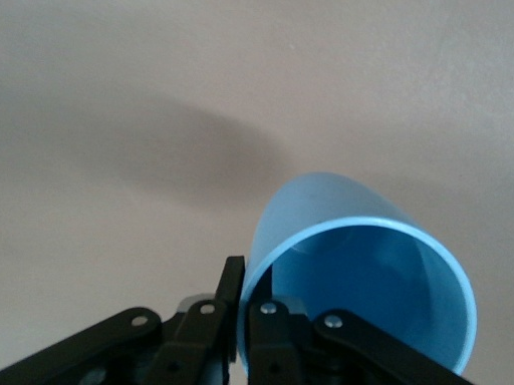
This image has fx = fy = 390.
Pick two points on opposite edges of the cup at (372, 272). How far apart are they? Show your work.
Real size ≈ 6.9 cm
Edge pixels: (246, 271), (466, 274)
Size in pixels = sqrt((466 - 246)^2 + (274 - 271)^2) = 220 px
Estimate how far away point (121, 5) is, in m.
0.278
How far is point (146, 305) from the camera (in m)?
0.341
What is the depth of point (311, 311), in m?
0.176
